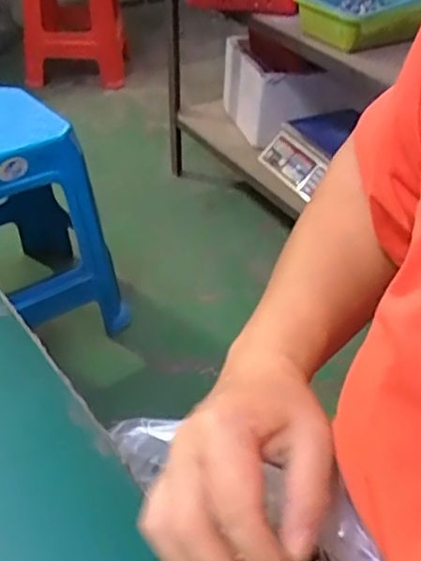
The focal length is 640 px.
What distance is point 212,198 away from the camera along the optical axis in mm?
1873

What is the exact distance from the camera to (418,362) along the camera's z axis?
22.9 centimetres

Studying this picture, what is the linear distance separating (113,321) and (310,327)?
113.9 cm

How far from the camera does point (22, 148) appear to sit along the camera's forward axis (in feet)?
3.82

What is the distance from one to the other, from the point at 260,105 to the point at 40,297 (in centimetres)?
69.5

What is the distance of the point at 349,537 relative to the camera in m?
0.29

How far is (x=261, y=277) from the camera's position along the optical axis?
1.78 metres

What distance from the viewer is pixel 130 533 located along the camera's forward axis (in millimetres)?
315

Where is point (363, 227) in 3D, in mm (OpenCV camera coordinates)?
(94, -32, 392)

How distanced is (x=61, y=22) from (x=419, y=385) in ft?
7.23

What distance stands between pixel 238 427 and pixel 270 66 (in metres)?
1.37

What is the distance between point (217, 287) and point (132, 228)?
1.039 ft

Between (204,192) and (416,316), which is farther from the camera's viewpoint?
(204,192)

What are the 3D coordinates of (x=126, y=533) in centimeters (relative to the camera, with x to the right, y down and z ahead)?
(-4.3, 12.9, 31.6)

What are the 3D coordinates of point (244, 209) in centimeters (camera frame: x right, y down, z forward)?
(9.7, -20.2, 184.5)

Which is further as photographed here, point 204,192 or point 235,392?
point 204,192

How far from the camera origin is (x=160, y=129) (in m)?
2.10

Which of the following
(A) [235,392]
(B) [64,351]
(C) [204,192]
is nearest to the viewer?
(A) [235,392]

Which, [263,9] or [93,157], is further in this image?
[93,157]

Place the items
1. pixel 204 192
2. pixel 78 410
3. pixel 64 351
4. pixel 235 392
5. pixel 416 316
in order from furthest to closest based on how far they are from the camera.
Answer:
pixel 204 192 → pixel 64 351 → pixel 78 410 → pixel 235 392 → pixel 416 316

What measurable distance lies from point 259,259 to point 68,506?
1.48 meters

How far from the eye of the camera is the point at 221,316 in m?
1.73

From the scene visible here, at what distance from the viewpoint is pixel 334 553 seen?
300 mm
